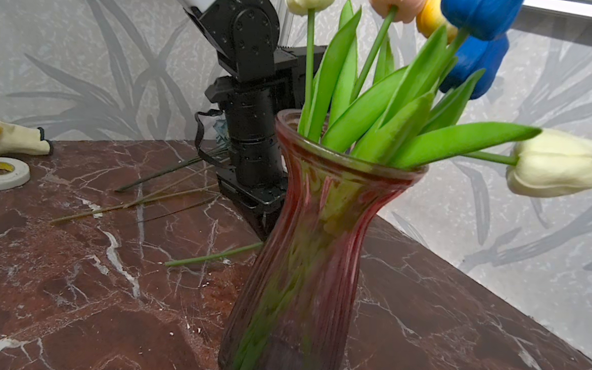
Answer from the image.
1. Camera distance of the point at (428, 325)? Use centimetres.
43.2 centimetres.
2. The point at (536, 262) further away than the point at (107, 296)? Yes or no?
Yes.
3. Can you tell how far the point at (222, 220) is from the camera? Use centimetres.
50.6 centimetres.
4. distance camera the point at (267, 286)
Use centimetres.
23.5 centimetres.
5. Which is the more distant of the point at (264, 339) and the point at (210, 1)?
The point at (210, 1).
